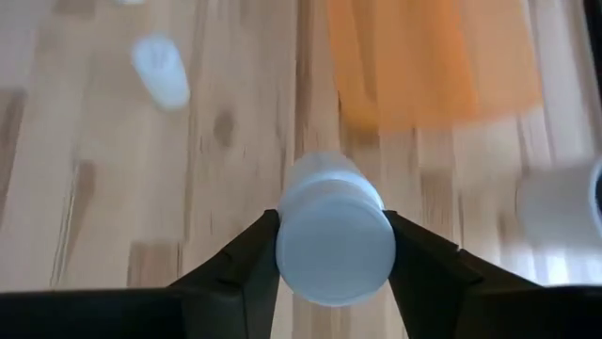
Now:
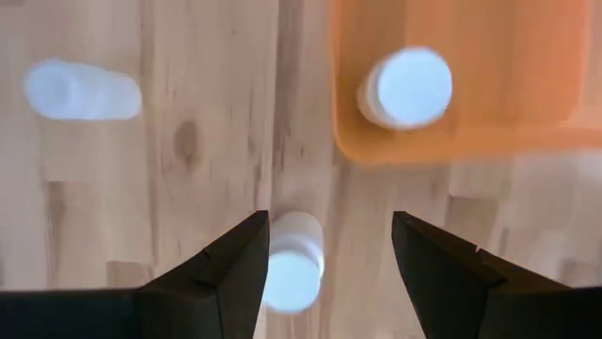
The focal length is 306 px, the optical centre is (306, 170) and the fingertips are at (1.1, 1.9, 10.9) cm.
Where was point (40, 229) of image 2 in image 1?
[60, 211]
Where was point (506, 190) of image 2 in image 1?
[453, 163]
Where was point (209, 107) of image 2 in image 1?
[244, 102]
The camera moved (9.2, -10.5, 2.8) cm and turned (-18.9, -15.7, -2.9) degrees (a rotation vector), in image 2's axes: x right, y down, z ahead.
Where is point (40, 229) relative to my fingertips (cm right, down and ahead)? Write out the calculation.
Same point in image 1: (60, 211)
Lens distortion: small
With the camera's turn undone = (60, 211) rotated by (18.9, 15.7, 2.9) degrees = (174, 101)
Shift in x = 174 - 40 = 134 px
Pixels from centre = 174 - 306 = -132 px
Depth = (focal length * move right - pixels from centre * move ahead) / shift = (306 * 9.2 - (-132) * 2.8) / 134 = (2815.2 - (-369.6)) / 134 = 3184.8 / 134 = 23.8 cm
Right of the camera ~ -21.0 cm
Down from the camera ~ 4.7 cm
Offset = (right, down, depth) - fingertips = (-21.0, 4.7, 23.8) - (1.1, 1.9, 10.9) = (-22.1, 2.8, 12.9) cm
Would closing now pinch that exact spot? no
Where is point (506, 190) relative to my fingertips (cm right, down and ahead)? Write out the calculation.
Same point in image 1: (453, 163)
Lens distortion: small
With the camera's turn undone = (453, 163) rotated by (18.9, 15.7, 2.9) degrees = (595, 56)
Shift in y = 56 - 190 = -134 px
Pixels from centre = 56 - 170 = -114 px
Depth = (focal length * move down - pixels from centre * move ahead) / shift = (306 * (-10.5) - (-114) * 2.8) / (-134) = (-3213 - (-319.2)) / (-134) = -2893.8 / (-134) = 21.6 cm
Right of the camera ~ 14.3 cm
Down from the camera ~ 1.5 cm
Offset = (right, down, depth) - fingertips = (14.3, 1.5, 21.6) - (1.1, 1.9, 10.9) = (13.2, -0.4, 10.7) cm
Would closing now pinch that exact spot? no
